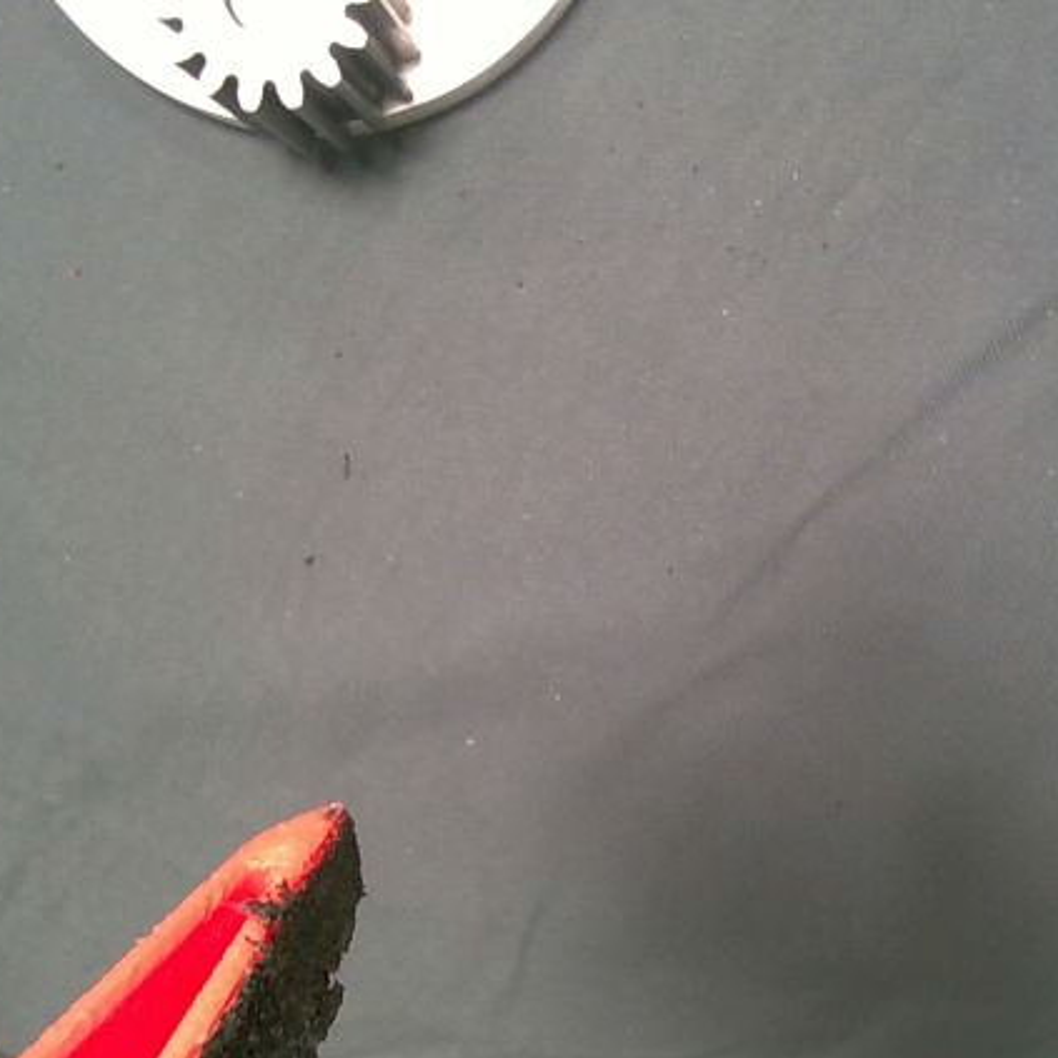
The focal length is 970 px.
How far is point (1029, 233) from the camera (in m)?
0.201
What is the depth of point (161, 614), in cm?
22.2
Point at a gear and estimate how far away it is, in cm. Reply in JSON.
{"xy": [306, 73], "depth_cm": 18.2}
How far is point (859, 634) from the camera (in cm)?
21.3
